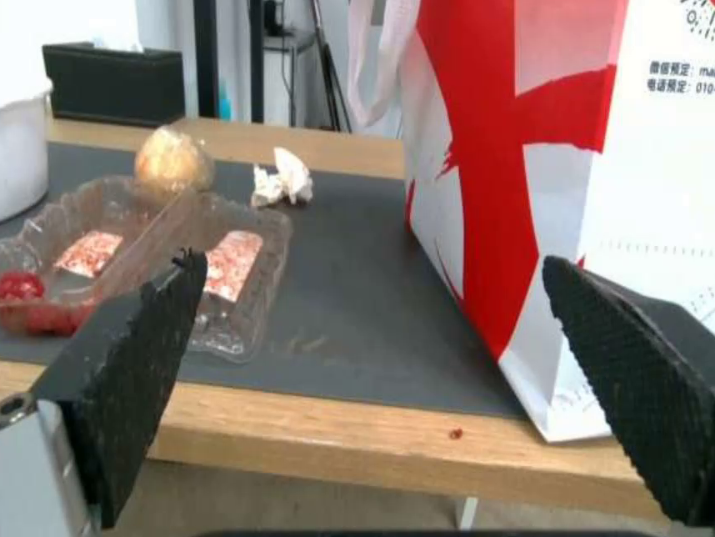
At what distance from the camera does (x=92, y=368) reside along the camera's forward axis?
78 mm

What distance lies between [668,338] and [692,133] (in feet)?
0.53

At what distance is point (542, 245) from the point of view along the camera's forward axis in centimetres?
22.6

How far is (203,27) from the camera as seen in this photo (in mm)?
904

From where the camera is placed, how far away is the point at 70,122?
0.71 meters

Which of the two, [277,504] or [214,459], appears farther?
[277,504]

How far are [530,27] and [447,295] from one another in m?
0.19

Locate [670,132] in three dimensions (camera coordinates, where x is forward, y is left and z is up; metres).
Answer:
(0.196, -0.149, 0.049)

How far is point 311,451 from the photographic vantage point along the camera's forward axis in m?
0.23

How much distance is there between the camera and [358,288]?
1.188ft

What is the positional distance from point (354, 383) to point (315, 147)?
523 mm

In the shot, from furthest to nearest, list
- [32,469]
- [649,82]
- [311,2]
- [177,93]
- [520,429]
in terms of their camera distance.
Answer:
[311,2], [177,93], [520,429], [649,82], [32,469]

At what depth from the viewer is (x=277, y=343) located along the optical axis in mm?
296

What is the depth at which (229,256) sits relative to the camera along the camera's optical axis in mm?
369

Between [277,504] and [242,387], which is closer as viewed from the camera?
[242,387]

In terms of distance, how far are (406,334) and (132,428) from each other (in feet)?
0.81

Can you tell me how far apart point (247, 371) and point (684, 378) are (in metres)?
0.24

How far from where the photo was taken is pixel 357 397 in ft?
0.86

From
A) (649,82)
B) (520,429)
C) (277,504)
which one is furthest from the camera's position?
(277,504)

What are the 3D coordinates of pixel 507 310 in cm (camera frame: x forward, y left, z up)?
(26.0, -9.5, -2.0)

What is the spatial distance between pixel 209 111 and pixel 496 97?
2.884 feet

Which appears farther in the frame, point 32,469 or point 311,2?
point 311,2

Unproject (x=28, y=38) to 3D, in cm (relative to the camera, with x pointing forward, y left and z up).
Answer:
(78.9, 66.8, 35.0)
